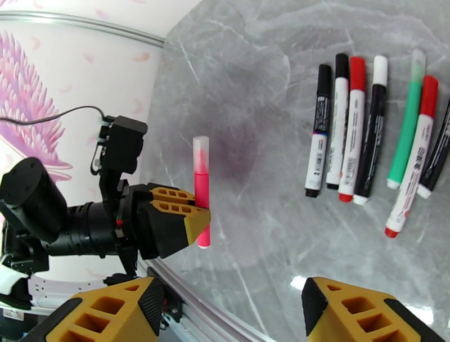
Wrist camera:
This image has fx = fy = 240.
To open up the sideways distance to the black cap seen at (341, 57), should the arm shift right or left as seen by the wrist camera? left
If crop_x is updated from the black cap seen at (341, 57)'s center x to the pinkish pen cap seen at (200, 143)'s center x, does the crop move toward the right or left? left
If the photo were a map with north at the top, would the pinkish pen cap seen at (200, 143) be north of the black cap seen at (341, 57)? no
